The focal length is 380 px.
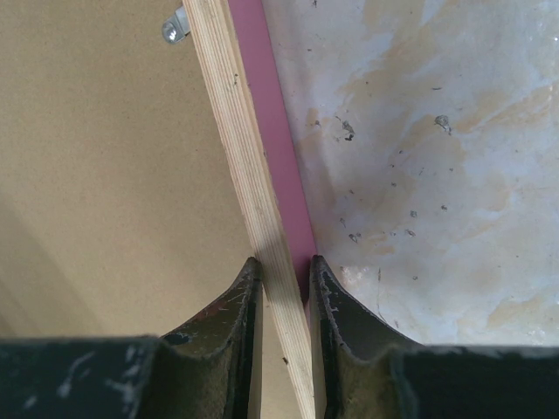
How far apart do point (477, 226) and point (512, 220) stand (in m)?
0.010

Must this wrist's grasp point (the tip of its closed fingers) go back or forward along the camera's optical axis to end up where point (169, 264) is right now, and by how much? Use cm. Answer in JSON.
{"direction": "forward", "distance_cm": 4.3}

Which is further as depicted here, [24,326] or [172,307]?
[24,326]

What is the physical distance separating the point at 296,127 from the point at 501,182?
6.9cm

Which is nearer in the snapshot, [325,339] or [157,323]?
[325,339]

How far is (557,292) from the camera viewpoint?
11.5cm

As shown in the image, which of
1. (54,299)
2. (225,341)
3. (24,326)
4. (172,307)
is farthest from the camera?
(24,326)

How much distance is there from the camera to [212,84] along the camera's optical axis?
11.8 centimetres

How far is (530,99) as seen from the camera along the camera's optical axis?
0.098 metres

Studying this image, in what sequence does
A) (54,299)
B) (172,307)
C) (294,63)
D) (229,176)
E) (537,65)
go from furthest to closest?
(54,299) > (172,307) > (229,176) > (294,63) > (537,65)

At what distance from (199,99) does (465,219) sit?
10.4cm

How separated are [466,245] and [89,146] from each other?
0.559 feet

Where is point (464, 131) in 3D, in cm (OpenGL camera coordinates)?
(5.5, 2.3, -10.9)

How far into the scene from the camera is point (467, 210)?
0.118 meters

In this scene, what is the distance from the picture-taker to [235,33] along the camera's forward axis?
110 millimetres

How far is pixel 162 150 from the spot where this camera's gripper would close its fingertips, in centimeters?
7.3

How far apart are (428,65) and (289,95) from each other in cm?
4.6

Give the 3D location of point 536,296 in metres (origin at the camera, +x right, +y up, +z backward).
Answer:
(0.085, -0.029, -0.119)

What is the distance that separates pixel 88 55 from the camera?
0.161 m

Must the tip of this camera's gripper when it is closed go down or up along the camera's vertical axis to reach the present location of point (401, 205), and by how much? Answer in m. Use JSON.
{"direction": "up", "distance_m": 0.023}

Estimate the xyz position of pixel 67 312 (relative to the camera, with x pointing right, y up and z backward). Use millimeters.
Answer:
(-144, -70, -262)

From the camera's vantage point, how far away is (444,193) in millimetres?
119

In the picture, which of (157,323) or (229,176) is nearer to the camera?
(229,176)

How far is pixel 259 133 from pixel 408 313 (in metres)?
0.090

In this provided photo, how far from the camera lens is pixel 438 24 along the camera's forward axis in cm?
10.1

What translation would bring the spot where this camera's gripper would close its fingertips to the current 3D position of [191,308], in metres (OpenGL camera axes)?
(-0.050, -0.030, -0.050)

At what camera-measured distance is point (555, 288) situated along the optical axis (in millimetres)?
115
